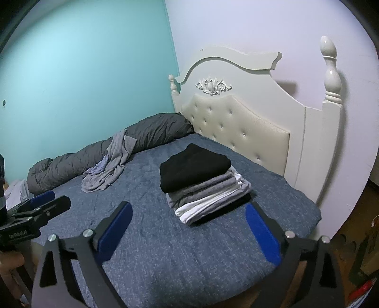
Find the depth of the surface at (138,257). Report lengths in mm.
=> 385mm.
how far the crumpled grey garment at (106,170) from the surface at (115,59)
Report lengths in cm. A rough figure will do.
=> 110cm.
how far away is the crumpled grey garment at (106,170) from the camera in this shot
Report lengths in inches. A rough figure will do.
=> 37in.
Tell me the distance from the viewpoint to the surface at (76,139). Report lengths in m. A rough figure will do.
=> 1.16m.
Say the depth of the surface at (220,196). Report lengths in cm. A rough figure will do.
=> 45cm.
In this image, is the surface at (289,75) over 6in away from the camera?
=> Yes.
